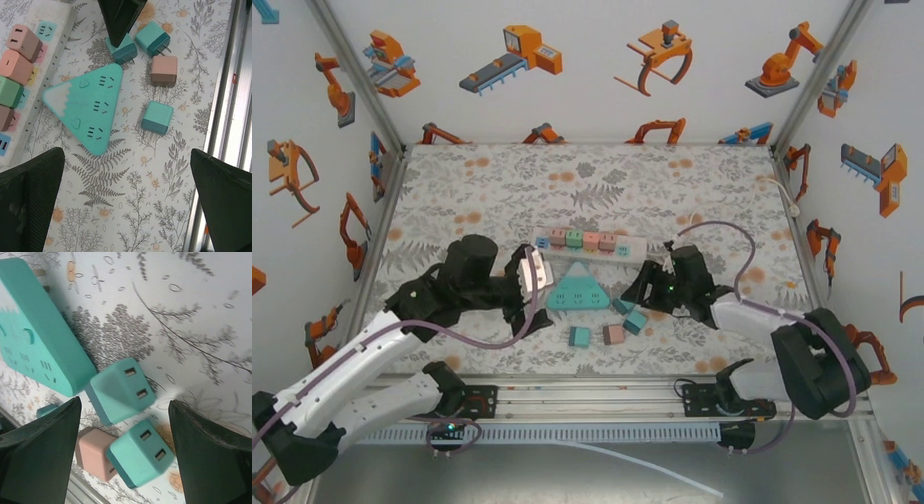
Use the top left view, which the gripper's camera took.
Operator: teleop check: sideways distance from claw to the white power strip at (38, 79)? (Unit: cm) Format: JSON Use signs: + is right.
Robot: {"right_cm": -15.1}
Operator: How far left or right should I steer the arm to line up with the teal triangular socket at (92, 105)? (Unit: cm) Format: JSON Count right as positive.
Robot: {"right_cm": -5.3}
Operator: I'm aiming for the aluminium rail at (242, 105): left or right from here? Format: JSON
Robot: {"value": "right"}
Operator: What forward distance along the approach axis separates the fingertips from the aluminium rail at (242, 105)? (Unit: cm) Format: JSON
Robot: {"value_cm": 16.1}
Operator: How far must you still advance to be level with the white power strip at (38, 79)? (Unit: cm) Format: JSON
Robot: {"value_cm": 20.2}
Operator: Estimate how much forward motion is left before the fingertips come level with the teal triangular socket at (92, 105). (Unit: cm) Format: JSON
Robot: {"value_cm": 15.2}
